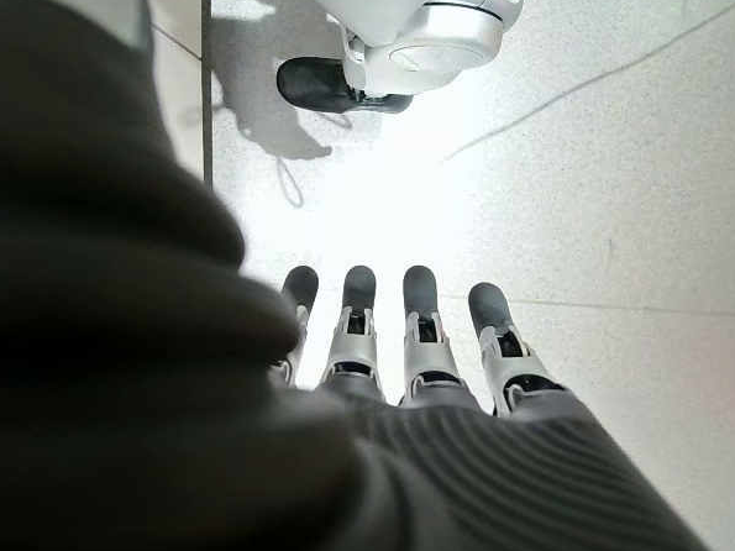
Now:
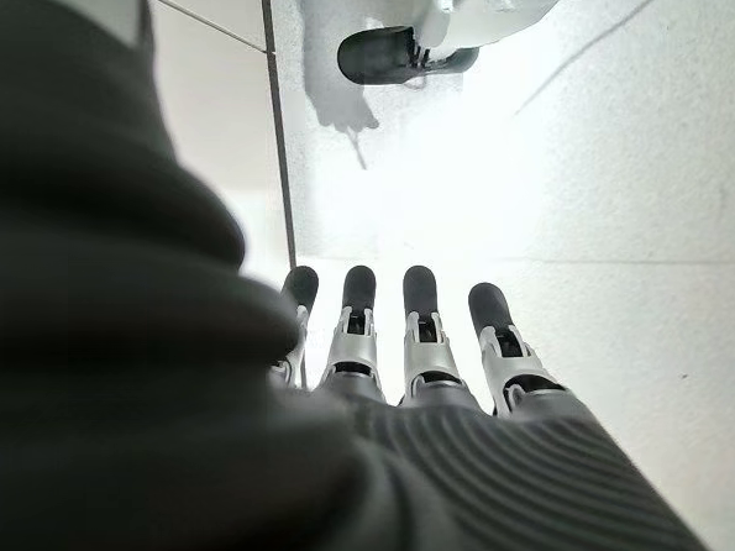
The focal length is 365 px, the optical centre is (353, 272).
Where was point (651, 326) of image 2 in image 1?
[553, 363]
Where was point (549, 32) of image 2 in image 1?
[473, 89]
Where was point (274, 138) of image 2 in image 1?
[202, 148]
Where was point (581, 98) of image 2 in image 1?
[498, 151]
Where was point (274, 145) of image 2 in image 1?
[201, 155]
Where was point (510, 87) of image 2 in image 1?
[439, 133]
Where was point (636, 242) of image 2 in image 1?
[541, 285]
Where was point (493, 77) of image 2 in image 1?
[424, 122]
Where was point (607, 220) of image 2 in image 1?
[517, 263]
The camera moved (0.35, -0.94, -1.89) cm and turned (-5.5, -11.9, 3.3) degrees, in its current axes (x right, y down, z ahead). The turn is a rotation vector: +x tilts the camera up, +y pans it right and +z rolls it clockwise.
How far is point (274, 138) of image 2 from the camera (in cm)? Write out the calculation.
Match in image 1: (202, 148)
Lens distortion: small
With the camera's turn undone = (202, 148) rotated by (5.5, 11.9, -3.3) degrees = (274, 123)
Disparity in y = 123 - 138 = -15 px
Pixels from centre = 123 - 272 = -149 px
Depth = (focal length × move down - pixels from centre × move ahead) / disparity = (365 × (-0.94) - (-149) × (-1.89)) / (-15) = (-343.1 - 281.61) / (-15) = -624.71 / (-15) = 41.6 cm
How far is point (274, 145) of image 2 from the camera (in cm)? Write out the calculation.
Match in image 1: (201, 155)
Lens distortion: small
With the camera's turn undone = (201, 155) rotated by (5.5, 11.9, -3.3) degrees = (273, 131)
Disparity in y = 131 - 145 = -14 px
Pixels from centre = 131 - 272 = -141 px
Depth = (focal length × move down - pixels from centre × move ahead) / disparity = (365 × (-0.94) - (-141) × (-1.89)) / (-14) = (-343.1 - 266.49) / (-14) = -609.59 / (-14) = 43.5 cm
